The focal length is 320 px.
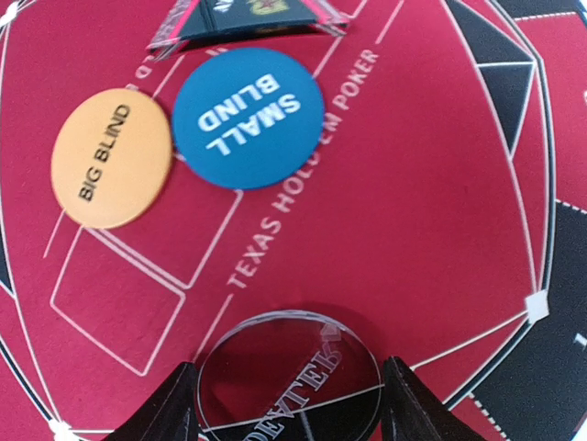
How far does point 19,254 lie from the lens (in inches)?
3.68

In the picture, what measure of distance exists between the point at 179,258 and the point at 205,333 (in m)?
0.025

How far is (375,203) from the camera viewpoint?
0.321ft

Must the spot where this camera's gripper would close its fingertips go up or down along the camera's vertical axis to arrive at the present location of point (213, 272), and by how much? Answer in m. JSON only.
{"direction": "up", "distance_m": 0.035}

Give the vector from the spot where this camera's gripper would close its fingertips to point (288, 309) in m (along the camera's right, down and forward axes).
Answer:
(0.000, -0.024, 0.002)

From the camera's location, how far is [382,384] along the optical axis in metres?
0.087

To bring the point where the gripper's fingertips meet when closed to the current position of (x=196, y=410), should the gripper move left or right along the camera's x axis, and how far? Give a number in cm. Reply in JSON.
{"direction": "left", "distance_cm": 3.0}

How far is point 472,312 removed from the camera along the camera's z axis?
0.318 ft

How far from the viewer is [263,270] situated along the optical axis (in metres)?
0.096

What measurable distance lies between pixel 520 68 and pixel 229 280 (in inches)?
5.86

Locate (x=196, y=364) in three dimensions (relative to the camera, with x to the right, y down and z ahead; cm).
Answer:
(-2.9, 4.8, 9.4)

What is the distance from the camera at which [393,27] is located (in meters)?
0.101

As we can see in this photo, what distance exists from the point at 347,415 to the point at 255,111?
99 mm

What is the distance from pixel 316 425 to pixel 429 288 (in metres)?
0.058

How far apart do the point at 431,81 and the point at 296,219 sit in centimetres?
7.1

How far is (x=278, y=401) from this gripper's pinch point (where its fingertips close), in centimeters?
0.9

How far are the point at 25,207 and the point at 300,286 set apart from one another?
0.358 feet

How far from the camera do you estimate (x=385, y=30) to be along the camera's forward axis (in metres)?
0.101

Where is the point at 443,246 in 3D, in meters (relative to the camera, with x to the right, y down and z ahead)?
(0.053, 0.010, 0.098)

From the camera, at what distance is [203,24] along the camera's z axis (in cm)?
9.4

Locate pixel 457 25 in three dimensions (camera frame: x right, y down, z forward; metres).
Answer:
(0.072, -0.081, 0.103)

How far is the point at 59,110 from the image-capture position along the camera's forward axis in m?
0.097
